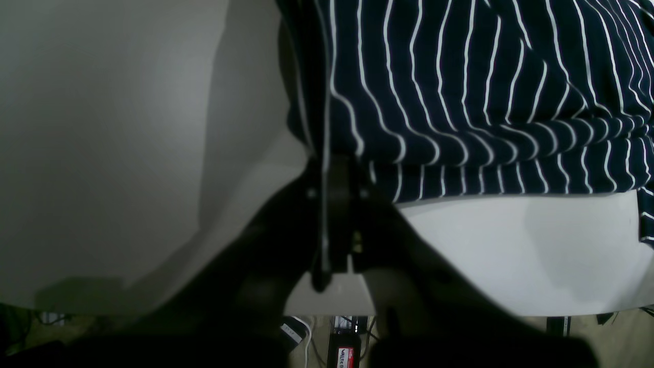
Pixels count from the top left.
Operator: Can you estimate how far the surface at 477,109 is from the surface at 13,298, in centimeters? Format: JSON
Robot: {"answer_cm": 34.0}
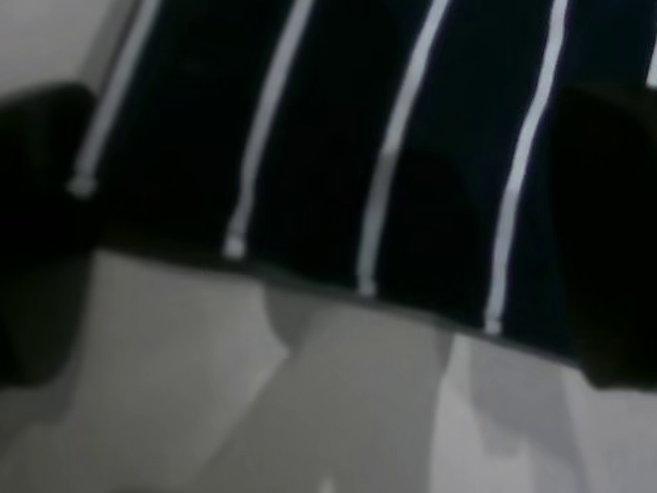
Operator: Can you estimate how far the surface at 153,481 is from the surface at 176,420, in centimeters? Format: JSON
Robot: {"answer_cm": 1.0}
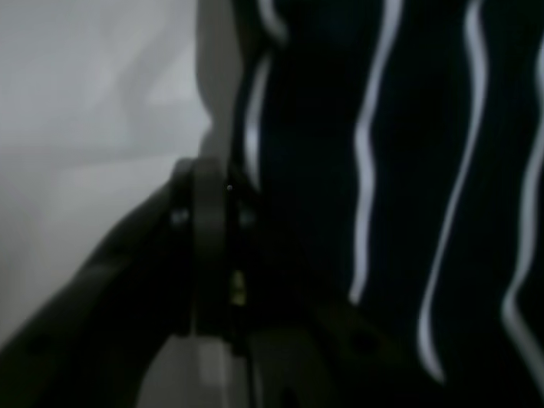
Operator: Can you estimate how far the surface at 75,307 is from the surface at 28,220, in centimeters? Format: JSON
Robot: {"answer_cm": 5.3}
